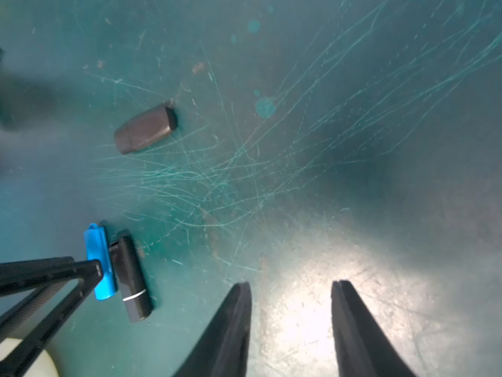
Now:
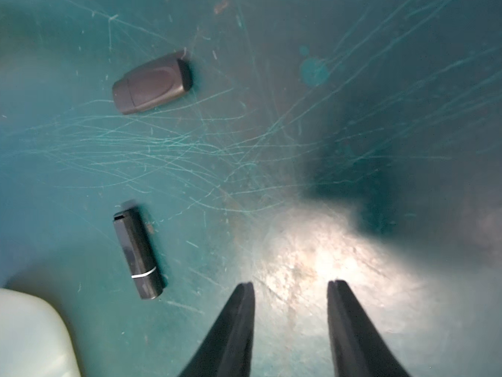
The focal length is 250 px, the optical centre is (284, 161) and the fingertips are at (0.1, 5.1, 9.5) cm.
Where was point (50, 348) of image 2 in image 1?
out of view
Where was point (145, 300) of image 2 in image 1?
[135, 323]
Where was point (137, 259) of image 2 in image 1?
[129, 281]
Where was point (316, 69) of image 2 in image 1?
[267, 105]
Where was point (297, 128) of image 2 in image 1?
[256, 150]
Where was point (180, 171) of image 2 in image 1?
[167, 197]
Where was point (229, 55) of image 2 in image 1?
[204, 101]
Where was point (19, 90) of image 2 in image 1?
[36, 144]
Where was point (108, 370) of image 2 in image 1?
out of view
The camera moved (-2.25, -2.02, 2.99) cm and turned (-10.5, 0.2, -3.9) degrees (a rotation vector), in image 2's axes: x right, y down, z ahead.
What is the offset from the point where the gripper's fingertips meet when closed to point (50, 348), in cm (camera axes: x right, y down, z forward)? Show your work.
In image 1: out of view, so can't triangulate
Depth: about 20.8 cm
Right of the camera: about -19.6 cm
Down from the camera: about 14.6 cm
From the fingertips = (right, down, depth) - fingertips = (-19.6, 14.6, 20.8) - (0.1, 5.1, 9.5) = (-19.7, 9.5, 11.3) cm
Is that point where the fingertips would close? no
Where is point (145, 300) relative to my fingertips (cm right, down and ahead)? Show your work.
In image 1: (135, 323)
Lens distortion: small
Without the rotation = (135, 323) rotated by (10.5, -0.2, 3.9) degrees = (139, 255)
Parallax in y = 255 - 300 = -45 px
Pixels from centre = 255 - 161 = 94 px
Depth = (focal length * move down - pixels from centre * move ahead) / parallax = (250 * (-2.02) - 94 * 2.99) / (-45) = (-505 - 281.06) / (-45) = -786.06 / (-45) = 17.5 cm
Right of the camera: about -9.8 cm
Down from the camera: about 9.1 cm
From the fingertips = (right, down, depth) - fingertips = (-9.8, 9.1, 17.5) - (0.1, 5.1, 9.5) = (-9.9, 4.0, 8.0) cm
Is that point where the fingertips would close? no
